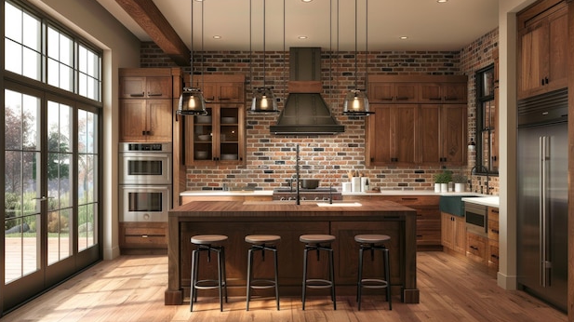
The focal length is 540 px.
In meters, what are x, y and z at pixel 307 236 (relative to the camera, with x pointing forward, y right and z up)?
(4.93, 0.19, -0.69)

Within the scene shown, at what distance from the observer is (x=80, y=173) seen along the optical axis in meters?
6.57

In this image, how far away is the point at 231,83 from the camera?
8165 mm

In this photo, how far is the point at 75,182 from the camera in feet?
20.9

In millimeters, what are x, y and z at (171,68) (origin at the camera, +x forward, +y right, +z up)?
(7859, -1669, 1339)

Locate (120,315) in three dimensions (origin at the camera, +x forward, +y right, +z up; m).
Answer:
(4.66, -1.43, -1.33)

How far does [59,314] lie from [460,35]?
20.4 feet

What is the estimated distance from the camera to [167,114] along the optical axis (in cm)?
788

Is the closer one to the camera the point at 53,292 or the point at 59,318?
the point at 59,318

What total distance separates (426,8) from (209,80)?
132 inches

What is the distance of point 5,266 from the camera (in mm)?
4702

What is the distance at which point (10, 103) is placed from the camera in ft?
15.9

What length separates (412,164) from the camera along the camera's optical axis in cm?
834

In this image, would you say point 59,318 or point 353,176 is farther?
point 353,176

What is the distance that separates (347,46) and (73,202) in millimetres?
4583

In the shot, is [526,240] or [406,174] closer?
[526,240]

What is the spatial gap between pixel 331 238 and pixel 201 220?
4.14 feet

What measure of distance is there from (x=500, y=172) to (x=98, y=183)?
16.4 ft

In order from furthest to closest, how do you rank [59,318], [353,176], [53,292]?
[353,176]
[53,292]
[59,318]

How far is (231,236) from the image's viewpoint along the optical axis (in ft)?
17.4

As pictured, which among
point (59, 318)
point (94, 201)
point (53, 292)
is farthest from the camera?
point (94, 201)

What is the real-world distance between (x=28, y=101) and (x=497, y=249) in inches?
202

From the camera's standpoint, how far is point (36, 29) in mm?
5388
